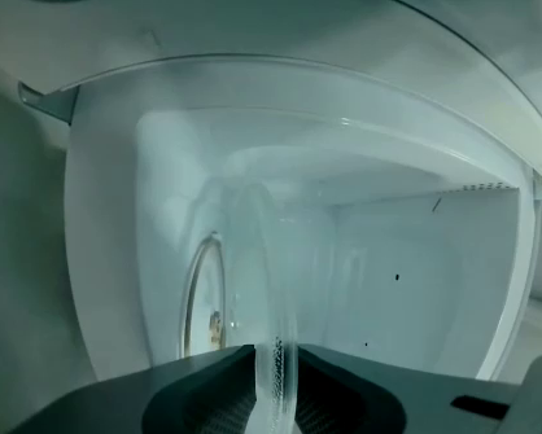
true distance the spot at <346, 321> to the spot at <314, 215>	172 mm
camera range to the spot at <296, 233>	307 mm
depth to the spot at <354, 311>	249 mm
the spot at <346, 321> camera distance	260 mm
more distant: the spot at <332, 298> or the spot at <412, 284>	The spot at <332, 298>
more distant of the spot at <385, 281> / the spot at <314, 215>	The spot at <314, 215>
